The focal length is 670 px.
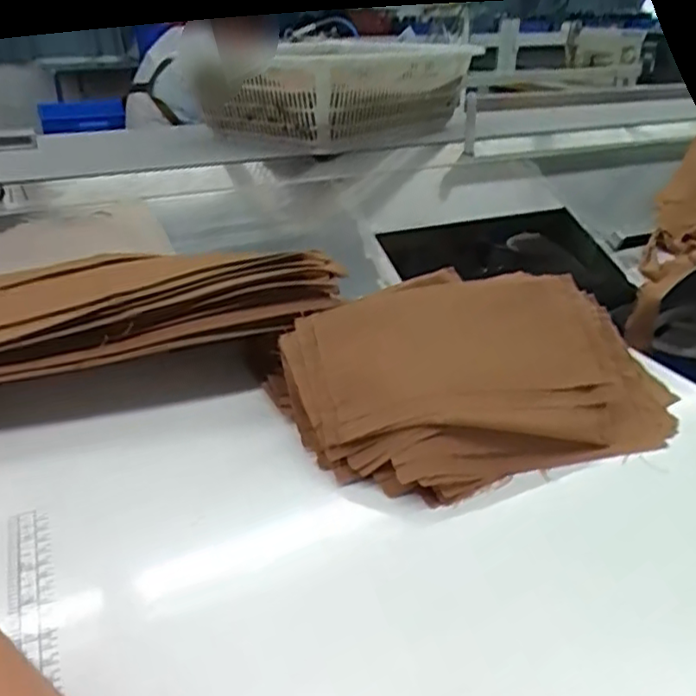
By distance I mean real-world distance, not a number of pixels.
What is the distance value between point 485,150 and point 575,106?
195 mm

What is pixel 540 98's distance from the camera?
110.8 centimetres

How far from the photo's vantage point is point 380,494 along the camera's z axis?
1.422 ft

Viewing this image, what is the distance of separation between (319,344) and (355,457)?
97 mm

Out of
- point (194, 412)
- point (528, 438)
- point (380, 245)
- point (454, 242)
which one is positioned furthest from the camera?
point (454, 242)

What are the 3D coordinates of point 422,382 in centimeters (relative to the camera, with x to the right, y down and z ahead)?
(5.1, 2.4, 45.2)

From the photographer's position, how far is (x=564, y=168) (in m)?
1.128

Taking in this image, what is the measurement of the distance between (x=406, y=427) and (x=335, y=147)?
0.684 metres

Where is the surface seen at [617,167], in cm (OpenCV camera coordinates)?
(46.5, -31.0, 114.8)

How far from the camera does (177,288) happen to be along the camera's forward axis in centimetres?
52.0

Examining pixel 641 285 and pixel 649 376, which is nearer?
pixel 649 376

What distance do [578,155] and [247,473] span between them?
3.050 ft

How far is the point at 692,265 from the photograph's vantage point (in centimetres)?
91.0

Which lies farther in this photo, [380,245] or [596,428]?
[380,245]

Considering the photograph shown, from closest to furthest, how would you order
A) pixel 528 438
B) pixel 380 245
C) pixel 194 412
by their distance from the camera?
1. pixel 528 438
2. pixel 194 412
3. pixel 380 245

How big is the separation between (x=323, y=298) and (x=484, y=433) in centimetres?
17.9

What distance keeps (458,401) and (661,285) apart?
0.620 m

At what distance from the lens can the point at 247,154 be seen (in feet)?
3.351

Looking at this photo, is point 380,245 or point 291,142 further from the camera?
point 291,142

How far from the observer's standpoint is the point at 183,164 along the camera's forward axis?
3.176 ft

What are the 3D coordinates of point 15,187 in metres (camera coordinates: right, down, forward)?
(-0.439, -0.211, 0.877)

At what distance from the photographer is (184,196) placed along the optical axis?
0.951 m

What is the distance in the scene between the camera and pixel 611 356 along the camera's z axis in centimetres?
49.7
